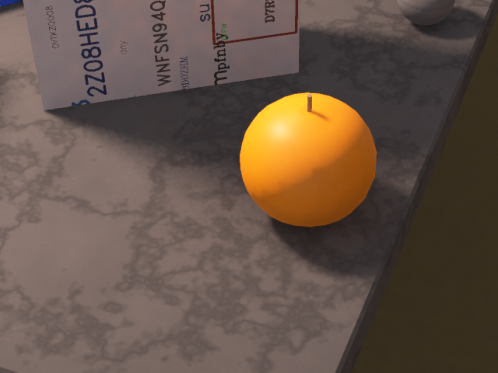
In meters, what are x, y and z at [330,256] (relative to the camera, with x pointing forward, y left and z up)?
(0.575, -0.044, -0.038)

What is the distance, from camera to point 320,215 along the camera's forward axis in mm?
560

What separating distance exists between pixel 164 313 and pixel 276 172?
0.093 m

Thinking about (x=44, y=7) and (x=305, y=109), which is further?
(x=44, y=7)

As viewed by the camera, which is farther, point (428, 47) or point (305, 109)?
point (428, 47)

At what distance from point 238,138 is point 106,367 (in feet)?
0.606

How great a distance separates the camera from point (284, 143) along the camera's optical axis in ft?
1.799

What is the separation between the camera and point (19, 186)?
62.0 centimetres

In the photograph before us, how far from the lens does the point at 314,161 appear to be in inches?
21.43

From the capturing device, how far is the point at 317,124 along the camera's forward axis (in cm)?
55.1

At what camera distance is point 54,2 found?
0.622 m

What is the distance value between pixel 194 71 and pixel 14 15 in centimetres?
16.0

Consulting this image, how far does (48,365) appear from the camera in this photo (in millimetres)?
523

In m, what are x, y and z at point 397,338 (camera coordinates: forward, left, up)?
(1.447, -0.202, -0.207)

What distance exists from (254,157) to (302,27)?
204mm

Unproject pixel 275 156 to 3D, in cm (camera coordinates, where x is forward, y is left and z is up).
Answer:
(54.9, -1.3, 1.5)

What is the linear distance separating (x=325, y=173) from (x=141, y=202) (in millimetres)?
120

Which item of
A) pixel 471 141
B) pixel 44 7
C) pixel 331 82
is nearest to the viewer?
pixel 44 7

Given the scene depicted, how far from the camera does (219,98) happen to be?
26.71 inches

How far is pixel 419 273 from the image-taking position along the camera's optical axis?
153.4cm

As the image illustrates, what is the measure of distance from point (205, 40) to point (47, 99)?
0.346ft

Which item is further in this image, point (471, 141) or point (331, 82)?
point (471, 141)

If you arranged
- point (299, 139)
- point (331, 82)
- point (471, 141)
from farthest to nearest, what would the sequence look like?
point (471, 141)
point (331, 82)
point (299, 139)
